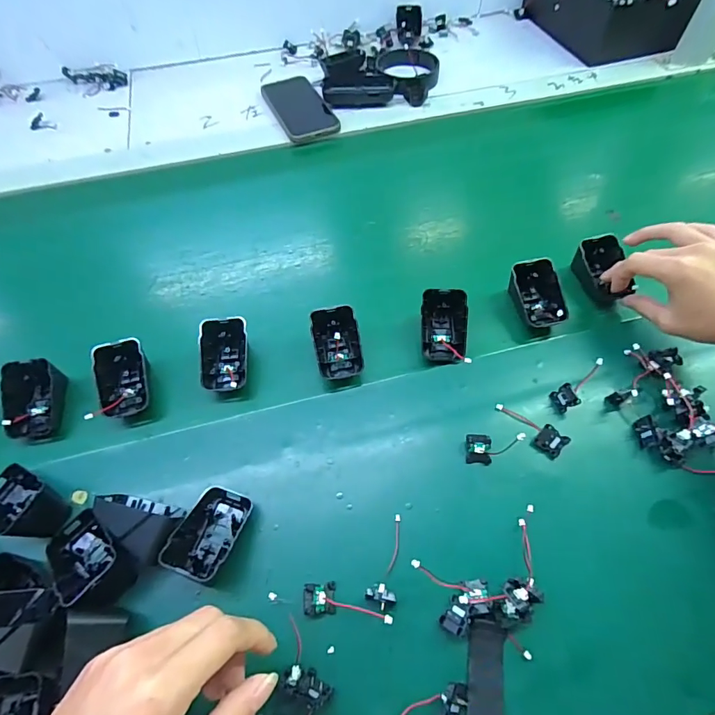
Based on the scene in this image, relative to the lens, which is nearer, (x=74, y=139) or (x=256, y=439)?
(x=256, y=439)

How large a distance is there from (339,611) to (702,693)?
0.257 metres

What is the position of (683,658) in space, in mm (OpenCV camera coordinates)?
(231, 214, 308)

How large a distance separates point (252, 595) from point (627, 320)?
0.442 metres

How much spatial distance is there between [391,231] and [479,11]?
0.425m

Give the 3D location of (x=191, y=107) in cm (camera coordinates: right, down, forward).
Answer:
(-25.8, -38.9, 67.6)

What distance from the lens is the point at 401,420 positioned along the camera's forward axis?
396mm

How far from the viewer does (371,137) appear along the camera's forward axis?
836 millimetres

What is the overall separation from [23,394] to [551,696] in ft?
1.633

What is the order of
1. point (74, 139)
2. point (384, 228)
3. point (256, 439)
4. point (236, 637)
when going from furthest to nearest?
point (384, 228), point (74, 139), point (256, 439), point (236, 637)

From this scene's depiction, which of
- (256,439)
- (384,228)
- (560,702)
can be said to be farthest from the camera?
(384,228)

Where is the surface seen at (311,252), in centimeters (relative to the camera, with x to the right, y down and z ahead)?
(-5.4, -12.3, 51.0)

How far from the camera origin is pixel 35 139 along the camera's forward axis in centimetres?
63.4

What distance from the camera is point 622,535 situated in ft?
1.131

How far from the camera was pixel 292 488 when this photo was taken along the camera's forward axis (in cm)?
37.1

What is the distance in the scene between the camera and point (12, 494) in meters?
0.369

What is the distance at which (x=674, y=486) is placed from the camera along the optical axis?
1.192 feet

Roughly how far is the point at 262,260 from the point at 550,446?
1.187 feet

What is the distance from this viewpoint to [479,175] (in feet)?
3.051

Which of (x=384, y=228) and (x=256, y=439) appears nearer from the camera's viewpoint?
(x=256, y=439)

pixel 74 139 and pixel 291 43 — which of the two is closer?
pixel 74 139

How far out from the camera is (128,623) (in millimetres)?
310

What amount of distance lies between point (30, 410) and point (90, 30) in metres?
0.653
